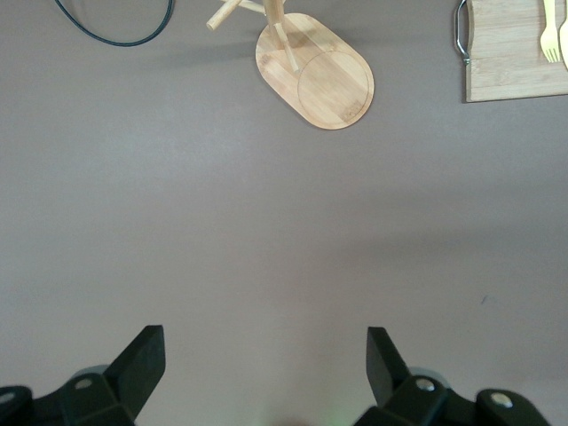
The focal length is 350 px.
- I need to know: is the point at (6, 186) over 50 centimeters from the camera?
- Yep.
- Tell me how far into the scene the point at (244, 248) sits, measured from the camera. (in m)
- Approximately 0.636 meters.
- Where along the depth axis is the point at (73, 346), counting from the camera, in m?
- 0.677 meters from the camera.
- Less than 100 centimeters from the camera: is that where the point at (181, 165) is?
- Yep.
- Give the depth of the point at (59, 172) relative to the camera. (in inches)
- Roughly 24.6 inches.
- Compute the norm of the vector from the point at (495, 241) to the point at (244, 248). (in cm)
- It comes to 45.8 centimeters.
